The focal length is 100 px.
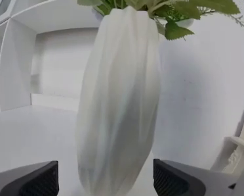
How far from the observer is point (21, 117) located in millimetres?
282

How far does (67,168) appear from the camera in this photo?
131 millimetres

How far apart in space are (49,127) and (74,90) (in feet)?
1.150

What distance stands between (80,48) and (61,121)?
45.9cm

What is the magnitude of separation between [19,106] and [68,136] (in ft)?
1.599

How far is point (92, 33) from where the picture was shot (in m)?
0.551

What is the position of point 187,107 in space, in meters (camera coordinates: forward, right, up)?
(0.557, 0.395, -0.046)

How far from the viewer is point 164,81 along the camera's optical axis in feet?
1.841

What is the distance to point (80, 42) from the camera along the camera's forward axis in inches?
21.91

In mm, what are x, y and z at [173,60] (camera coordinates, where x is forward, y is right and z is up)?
(555, 301, 224)

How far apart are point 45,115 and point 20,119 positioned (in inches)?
4.43

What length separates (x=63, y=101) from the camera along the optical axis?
0.521 meters

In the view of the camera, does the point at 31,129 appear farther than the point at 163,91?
No

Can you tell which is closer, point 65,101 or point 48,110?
point 48,110

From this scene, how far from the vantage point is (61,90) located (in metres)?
0.580

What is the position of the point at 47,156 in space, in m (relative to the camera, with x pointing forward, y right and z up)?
(0.141, -0.148, -0.115)

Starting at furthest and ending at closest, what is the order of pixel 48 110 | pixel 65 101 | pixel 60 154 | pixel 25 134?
pixel 65 101
pixel 48 110
pixel 25 134
pixel 60 154

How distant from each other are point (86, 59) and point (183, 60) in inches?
22.36

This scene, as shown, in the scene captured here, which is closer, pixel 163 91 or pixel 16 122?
pixel 16 122

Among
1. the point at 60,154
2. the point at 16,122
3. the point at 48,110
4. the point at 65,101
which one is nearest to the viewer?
the point at 60,154

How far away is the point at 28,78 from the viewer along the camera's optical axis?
467 millimetres

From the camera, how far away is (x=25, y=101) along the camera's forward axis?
1.475 ft

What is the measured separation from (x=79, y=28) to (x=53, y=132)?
25.06 inches
